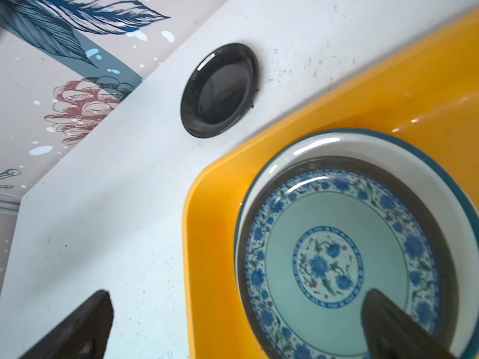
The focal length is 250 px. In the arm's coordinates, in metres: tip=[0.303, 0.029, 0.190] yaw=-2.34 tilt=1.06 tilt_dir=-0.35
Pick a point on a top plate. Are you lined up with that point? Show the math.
Top plate: at (327, 263)
Going straight down, the gripper lands at: (334, 295)
Offset right in the picture ≈ -0.002 m
Offset up in the picture ≈ 0.021 m
Picture right, in the arm's axes = (cos(yaw), sin(yaw)) = (cos(-2.34), sin(-2.34)) = (-0.696, -0.718)
Picture up, in the arm's axes = (-sin(yaw), cos(yaw)) = (0.718, -0.696)
Move = offset right · picture right + offset up · picture up = -0.002 · (-0.696, -0.718) + 0.021 · (0.718, -0.696) = (0.016, -0.013) m
Target = tip + move = (0.303, 0.029) + (0.016, -0.013) = (0.319, 0.016) m
Distance to move = √(0.016² + (-0.013)²) = 0.021 m
Lined up (within 0.02 m)? 0.021 ≥ 0.02, so no
